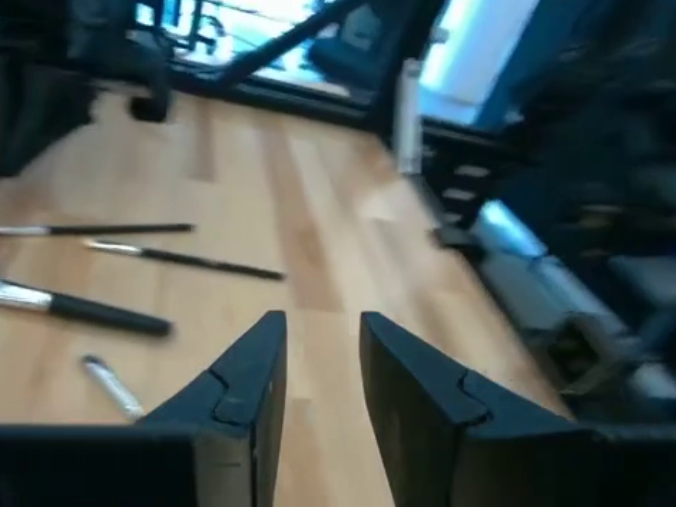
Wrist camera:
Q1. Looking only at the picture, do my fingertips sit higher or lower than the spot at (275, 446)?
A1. higher

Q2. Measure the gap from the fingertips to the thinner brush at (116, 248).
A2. 24.8 centimetres

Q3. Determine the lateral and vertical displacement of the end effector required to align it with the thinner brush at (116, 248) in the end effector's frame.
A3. left 12.7 centimetres, down 5.1 centimetres

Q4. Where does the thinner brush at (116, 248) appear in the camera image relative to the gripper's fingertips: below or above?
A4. above

